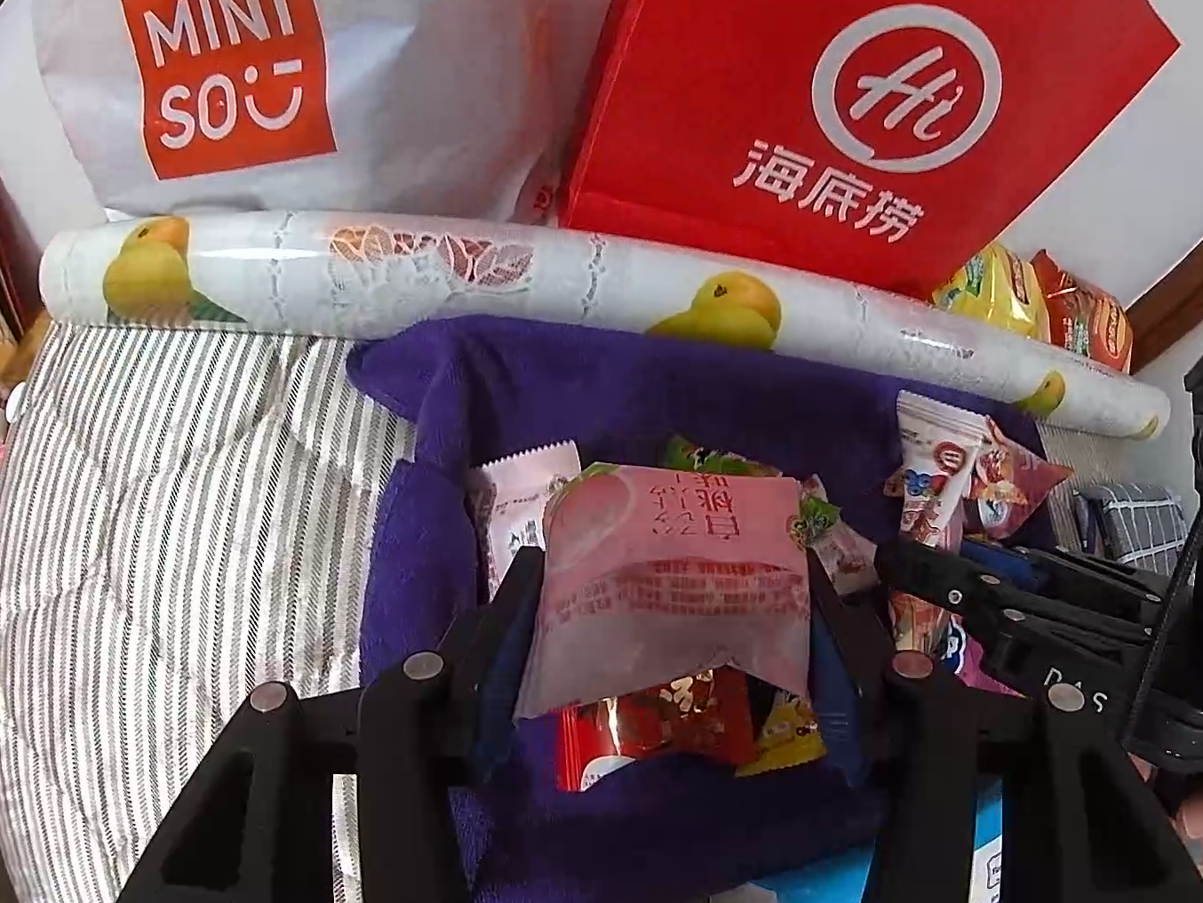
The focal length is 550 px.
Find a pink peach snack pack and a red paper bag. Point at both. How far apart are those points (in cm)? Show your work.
Pink peach snack pack: pixel (673, 571), depth ≈ 9.0 cm
Red paper bag: pixel (864, 34), depth ≈ 15.2 cm
Gap in the image plane ≈ 18.0 cm
Depth gap = 15.2 - 9.0 = 6.2 cm
Total distance = √(gap in the image plane² + depth gap²) = √(18.0² + 6.2²) = 19.0 cm
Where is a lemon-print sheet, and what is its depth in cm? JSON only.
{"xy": [331, 275], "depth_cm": 16.5}
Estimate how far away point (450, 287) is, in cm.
18.1
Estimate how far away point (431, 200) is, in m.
0.191
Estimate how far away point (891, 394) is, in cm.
26.5
